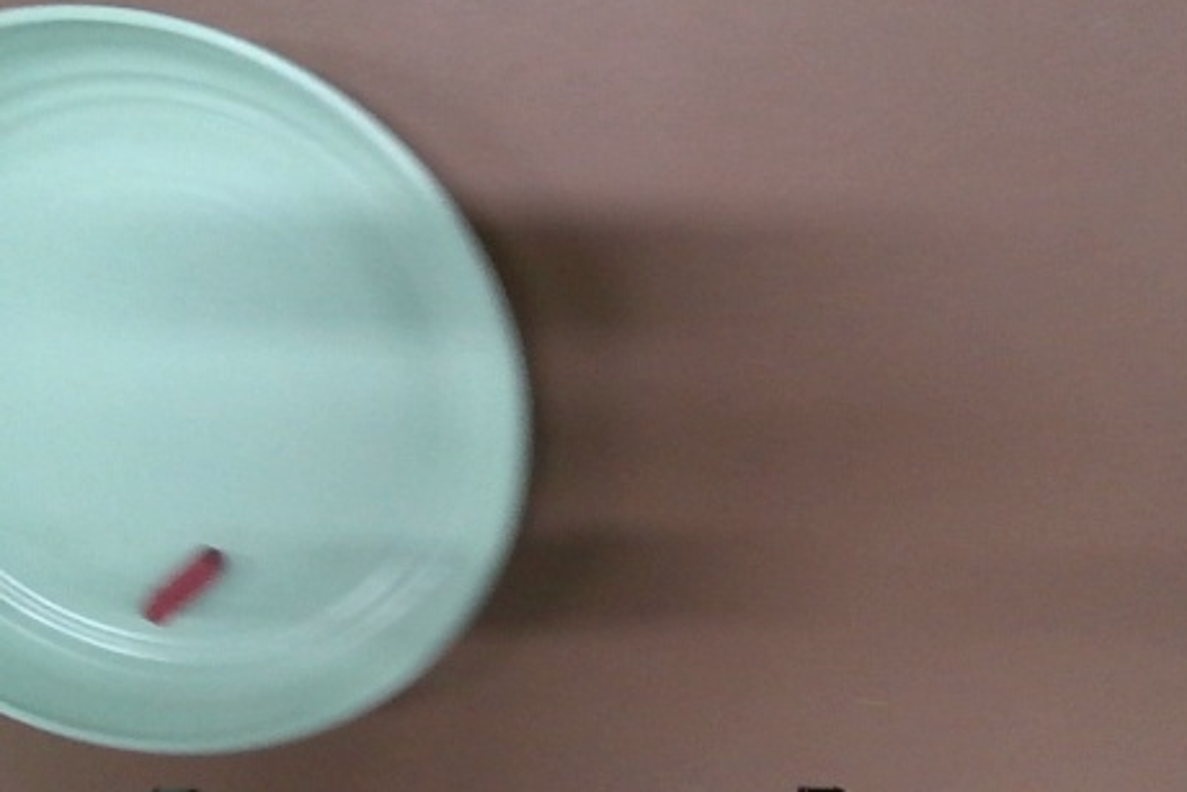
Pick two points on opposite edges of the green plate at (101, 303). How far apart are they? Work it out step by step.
Real size: about 19.5 cm
Edges: (130, 11), (130, 746)
Size in pixels = 746 - 11 = 735 px
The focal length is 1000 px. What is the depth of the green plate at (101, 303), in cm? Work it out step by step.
Depth = focal length * real size / size in pixels = 1000 * 19.5 / 735 = 26.5 cm
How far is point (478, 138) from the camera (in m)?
0.25
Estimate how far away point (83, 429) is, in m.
0.27
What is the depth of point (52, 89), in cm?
24.0
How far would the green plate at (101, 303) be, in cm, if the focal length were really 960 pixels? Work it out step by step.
Depth = focal length * real size / size in pixels = 960 * 19.5 / 735 = 25.5 cm
